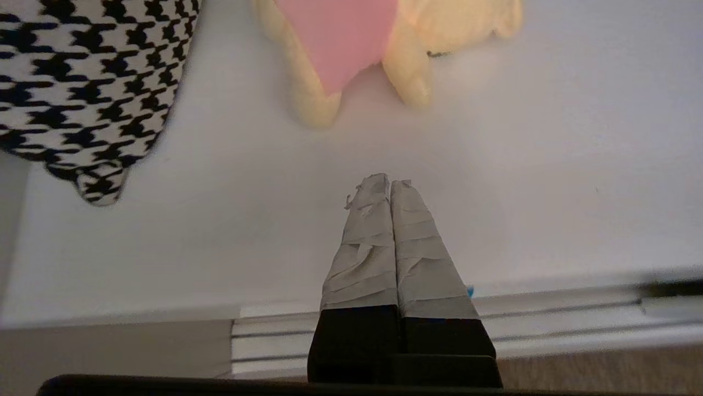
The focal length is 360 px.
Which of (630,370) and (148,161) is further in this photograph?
(630,370)

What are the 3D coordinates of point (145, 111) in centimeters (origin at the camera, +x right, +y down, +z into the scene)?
(-13.5, -5.9, 23.5)

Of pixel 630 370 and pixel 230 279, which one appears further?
pixel 630 370

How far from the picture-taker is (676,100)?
25.8cm

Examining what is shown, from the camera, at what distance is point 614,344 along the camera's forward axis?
620mm

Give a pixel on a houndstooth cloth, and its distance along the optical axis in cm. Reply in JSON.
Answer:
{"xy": [82, 82], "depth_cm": 19.7}

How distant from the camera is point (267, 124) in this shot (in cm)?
25.3

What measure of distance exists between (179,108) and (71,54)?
3.00 inches

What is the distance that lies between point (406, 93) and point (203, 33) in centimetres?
16.5

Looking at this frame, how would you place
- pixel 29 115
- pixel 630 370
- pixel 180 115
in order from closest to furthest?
pixel 29 115, pixel 180 115, pixel 630 370

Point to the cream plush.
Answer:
[351,50]

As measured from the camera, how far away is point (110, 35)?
19.7 centimetres

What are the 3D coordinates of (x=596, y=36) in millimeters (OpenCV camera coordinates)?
(189, -126, 272)

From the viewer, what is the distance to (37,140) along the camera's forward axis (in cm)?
20.1

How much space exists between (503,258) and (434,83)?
0.13 meters

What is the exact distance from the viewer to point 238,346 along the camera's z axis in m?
0.62

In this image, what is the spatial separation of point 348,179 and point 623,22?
0.826 ft

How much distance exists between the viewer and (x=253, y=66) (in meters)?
0.27

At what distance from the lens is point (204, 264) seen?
22.2cm
